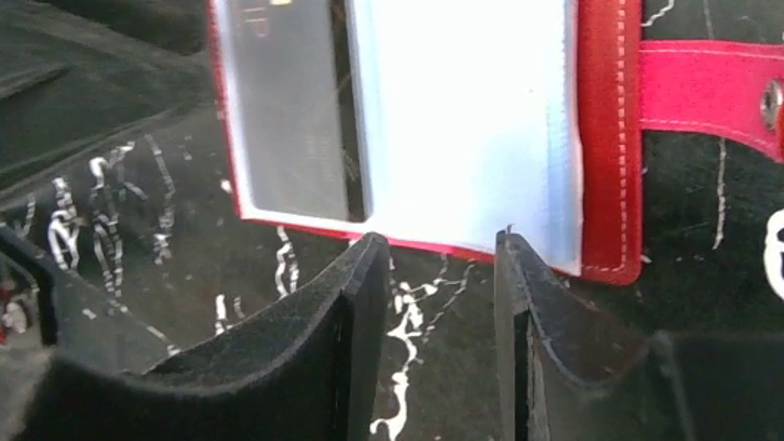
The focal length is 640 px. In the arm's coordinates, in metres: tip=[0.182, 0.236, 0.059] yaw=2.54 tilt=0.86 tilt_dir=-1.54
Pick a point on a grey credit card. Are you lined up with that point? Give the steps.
Grey credit card: at (289, 42)
Going straight down, the gripper lands at: (511, 212)
Error right in the picture ≈ -0.081 m
Error up in the picture ≈ 0.046 m
Picture right, in the arm's axes = (cos(yaw), sin(yaw)) = (cos(2.54), sin(2.54)) = (-0.824, 0.566)
Picture up, in the arm's axes = (-sin(yaw), cos(yaw)) = (-0.566, -0.824)
Move = error right * picture right + error up * picture up = -0.081 * (-0.824, 0.566) + 0.046 * (-0.566, -0.824) = (0.041, -0.084) m
Target = tip + move = (0.182, 0.236) + (0.041, -0.084) = (0.223, 0.152) m
Distance to move = sqrt(0.041^2 + (-0.084)^2) = 0.093 m
Lined up (within 0.02 m)? 0.093 >= 0.02, so no
